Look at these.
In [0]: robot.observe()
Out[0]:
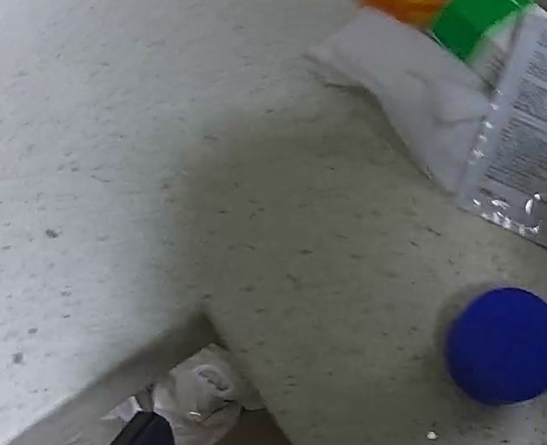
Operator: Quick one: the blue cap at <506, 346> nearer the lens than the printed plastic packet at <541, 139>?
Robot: Yes
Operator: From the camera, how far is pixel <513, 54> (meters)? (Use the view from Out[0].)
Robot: ~0.21 m
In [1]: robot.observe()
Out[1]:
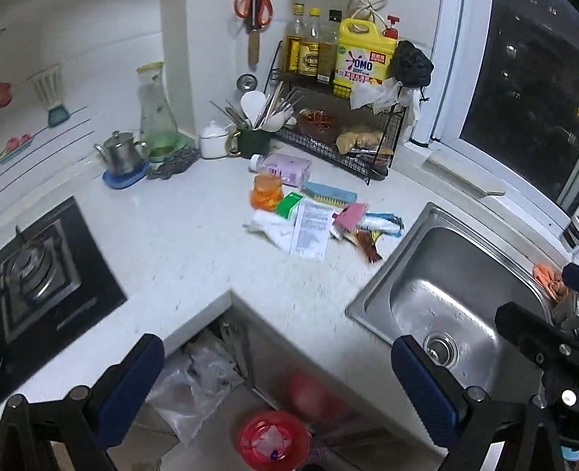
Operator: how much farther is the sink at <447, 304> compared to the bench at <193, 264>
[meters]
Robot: ~0.18 m
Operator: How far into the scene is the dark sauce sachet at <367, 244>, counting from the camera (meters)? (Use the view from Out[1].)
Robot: ~0.46 m
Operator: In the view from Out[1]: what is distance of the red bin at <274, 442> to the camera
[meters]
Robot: ~0.75 m
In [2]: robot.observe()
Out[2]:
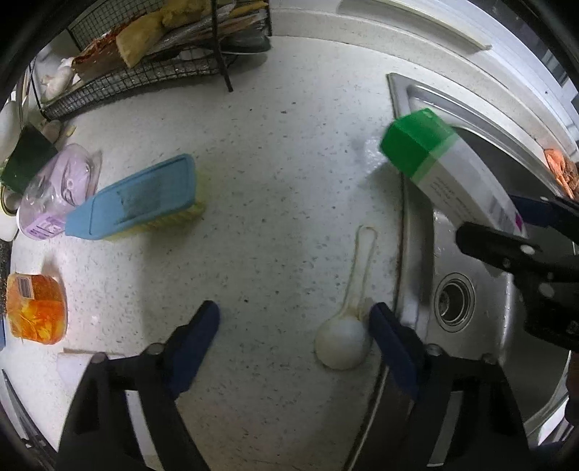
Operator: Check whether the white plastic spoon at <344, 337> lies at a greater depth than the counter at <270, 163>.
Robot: No
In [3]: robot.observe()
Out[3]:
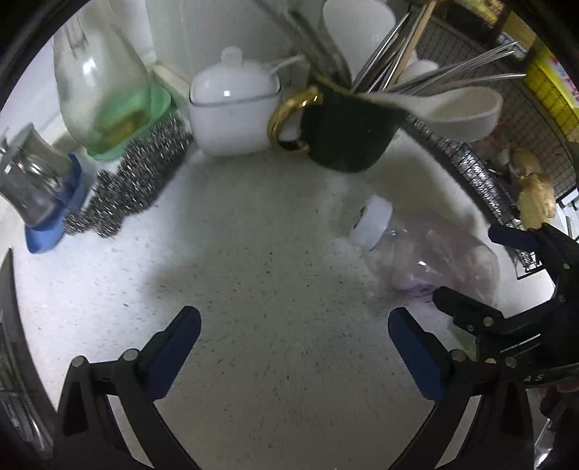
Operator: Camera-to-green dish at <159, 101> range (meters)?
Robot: ~0.16 m
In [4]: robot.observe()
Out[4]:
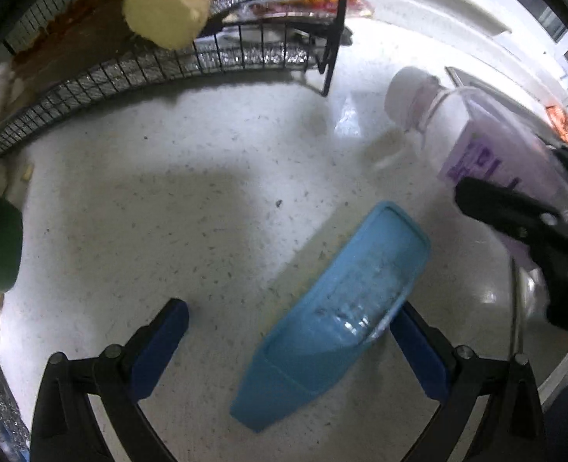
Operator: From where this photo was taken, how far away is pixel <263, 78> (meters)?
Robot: ~0.12 m
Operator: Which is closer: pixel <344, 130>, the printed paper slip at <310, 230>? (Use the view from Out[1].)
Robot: The printed paper slip at <310, 230>
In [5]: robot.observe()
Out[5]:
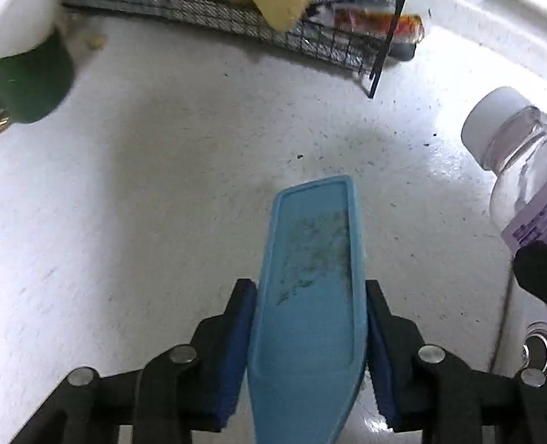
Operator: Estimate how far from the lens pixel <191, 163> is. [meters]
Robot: ~0.24 m
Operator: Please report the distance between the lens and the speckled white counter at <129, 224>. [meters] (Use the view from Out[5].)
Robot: ~0.22 m
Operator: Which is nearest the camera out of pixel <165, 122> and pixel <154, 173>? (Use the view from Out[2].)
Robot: Pixel <154, 173>
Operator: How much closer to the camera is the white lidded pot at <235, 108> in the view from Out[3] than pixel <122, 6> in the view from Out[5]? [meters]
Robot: 0.11 m
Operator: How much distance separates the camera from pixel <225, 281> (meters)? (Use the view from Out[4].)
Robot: ~0.10 m
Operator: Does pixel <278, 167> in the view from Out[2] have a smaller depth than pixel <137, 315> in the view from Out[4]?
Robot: No
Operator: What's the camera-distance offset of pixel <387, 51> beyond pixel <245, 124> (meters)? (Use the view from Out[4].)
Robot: ~0.02 m
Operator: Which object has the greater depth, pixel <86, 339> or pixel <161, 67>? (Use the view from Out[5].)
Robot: Pixel <161, 67>
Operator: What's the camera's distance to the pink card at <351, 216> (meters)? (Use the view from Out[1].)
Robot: ~0.46 m
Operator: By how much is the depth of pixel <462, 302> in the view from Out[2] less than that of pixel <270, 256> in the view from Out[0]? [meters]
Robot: 0.10 m
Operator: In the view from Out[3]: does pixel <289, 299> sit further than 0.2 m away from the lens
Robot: No
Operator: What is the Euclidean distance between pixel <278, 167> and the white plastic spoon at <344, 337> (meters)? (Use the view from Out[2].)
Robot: ~0.10 m
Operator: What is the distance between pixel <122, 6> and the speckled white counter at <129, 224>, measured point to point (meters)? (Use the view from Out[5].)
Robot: ~0.19 m
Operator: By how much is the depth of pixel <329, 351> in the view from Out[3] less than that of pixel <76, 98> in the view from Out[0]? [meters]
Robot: 0.12 m
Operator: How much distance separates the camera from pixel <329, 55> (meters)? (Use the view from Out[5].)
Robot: ~0.25 m
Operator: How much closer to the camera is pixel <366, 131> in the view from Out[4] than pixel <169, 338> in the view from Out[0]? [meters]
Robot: 0.08 m
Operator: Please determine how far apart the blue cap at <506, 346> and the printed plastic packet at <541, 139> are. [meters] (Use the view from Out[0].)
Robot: ~0.10 m
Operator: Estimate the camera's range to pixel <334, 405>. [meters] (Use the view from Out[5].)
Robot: ~0.08 m
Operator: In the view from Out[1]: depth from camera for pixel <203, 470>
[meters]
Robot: ~0.68 m
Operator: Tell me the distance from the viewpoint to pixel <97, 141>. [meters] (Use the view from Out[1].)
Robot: ~0.55 m
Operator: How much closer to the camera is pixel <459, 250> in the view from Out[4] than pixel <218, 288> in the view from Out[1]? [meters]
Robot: 0.28 m
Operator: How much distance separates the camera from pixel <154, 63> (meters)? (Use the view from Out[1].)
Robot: ~0.48 m
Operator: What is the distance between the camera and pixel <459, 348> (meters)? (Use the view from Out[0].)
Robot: ~0.17 m
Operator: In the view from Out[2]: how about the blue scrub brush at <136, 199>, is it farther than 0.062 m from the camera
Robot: Yes
